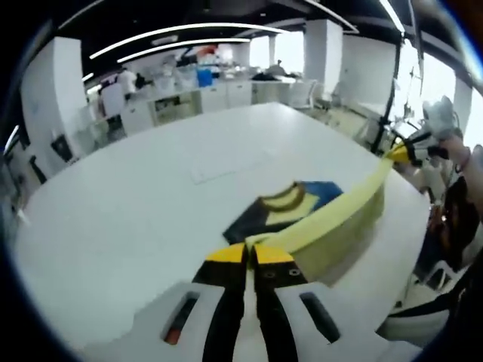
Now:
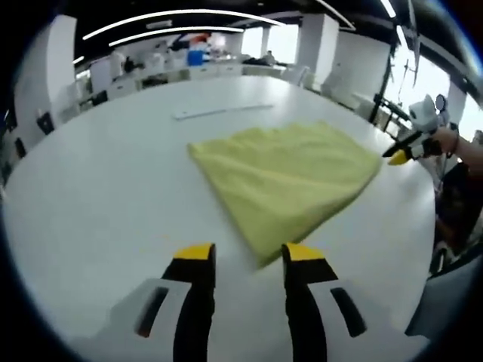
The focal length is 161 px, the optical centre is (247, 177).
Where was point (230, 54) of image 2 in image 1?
[239, 65]
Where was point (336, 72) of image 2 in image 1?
[344, 80]
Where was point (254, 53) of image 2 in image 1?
[263, 64]
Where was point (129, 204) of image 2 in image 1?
[175, 268]
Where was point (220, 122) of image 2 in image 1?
[232, 188]
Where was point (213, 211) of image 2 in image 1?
hidden
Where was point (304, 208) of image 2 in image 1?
hidden
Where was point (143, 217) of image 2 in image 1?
[187, 278]
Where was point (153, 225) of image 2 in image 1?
hidden
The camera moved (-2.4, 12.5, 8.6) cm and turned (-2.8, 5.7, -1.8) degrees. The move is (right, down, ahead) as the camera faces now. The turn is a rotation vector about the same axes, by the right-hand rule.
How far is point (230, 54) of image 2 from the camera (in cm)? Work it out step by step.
Match in image 1: (239, 65)
Lens distortion: too large to triangulate
Estimated depth ~ 425.3 cm
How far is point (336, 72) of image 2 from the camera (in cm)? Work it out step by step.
Match in image 1: (344, 80)
Lens distortion: too large to triangulate
Estimated depth ~ 333.7 cm
